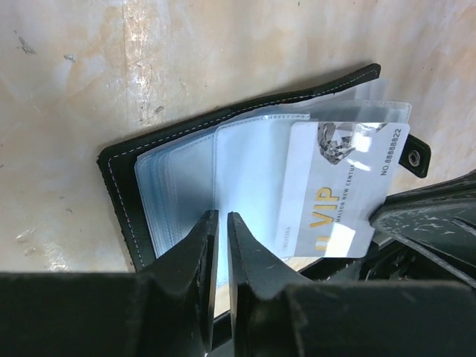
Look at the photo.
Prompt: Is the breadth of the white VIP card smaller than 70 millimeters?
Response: yes

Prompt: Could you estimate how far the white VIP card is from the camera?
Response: The white VIP card appears at a camera distance of 154 millimeters.

